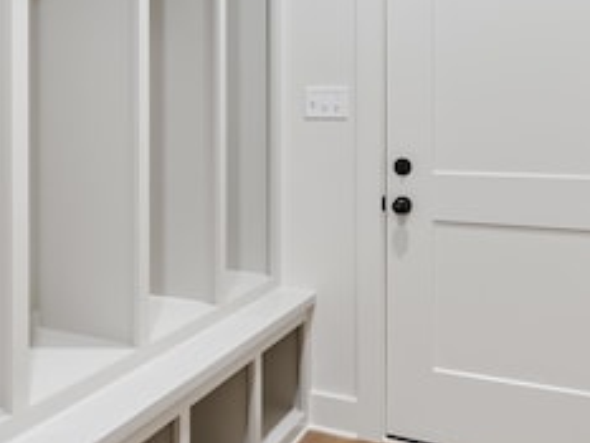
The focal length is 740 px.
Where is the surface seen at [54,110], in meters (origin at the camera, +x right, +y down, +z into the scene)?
(-0.67, -0.31, 1.96)

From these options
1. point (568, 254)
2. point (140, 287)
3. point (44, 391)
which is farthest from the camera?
point (568, 254)

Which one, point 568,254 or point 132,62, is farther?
point 568,254

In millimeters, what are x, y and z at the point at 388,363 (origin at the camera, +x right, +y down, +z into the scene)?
(309, 487, 2840)

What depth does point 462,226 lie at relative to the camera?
2695mm

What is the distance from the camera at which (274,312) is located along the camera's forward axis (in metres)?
2.56

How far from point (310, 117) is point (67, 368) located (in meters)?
1.44

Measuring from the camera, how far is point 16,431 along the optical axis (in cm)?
149

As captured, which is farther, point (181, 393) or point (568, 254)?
point (568, 254)

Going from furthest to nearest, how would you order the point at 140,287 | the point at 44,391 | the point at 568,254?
the point at 568,254, the point at 140,287, the point at 44,391

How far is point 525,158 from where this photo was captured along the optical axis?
8.53ft

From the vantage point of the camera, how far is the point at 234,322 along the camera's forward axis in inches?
94.1

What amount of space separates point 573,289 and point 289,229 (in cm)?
96

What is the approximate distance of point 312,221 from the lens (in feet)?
9.38

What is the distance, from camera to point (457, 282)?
2730 millimetres

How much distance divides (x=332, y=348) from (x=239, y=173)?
0.73m

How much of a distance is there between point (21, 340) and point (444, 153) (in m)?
1.67

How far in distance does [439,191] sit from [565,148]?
419 millimetres

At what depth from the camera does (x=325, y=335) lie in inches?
114

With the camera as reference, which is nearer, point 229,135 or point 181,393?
point 181,393

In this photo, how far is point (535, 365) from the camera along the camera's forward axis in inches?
106

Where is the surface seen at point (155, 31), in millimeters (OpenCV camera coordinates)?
(-475, -645, 2417)

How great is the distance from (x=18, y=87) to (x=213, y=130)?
99cm
